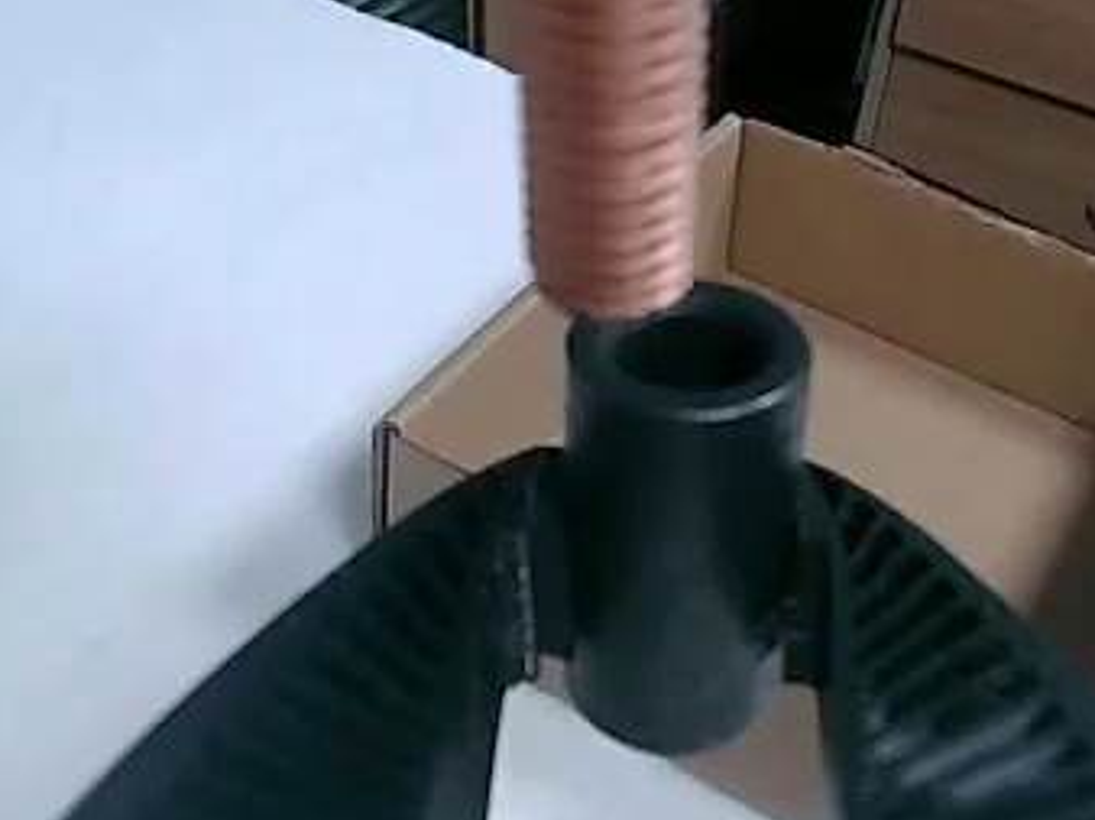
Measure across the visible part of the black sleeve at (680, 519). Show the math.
Real size ≈ 2.0 cm
Opposite edges: (569, 516), (802, 523)
Size in pixels = √((802 − 569)² + (523 − 516)²) = 233 px
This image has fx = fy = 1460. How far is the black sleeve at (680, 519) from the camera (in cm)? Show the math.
Distance = focal length × real size / size in pixels = 1460 × 2.0 / 233 = 12.5 cm
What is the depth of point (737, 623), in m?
0.125
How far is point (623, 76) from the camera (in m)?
0.076
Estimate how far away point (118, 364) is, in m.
0.361
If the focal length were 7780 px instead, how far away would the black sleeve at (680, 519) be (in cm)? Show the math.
Distance = focal length × real size / size in pixels = 7780 × 2.0 / 233 = 66.8 cm
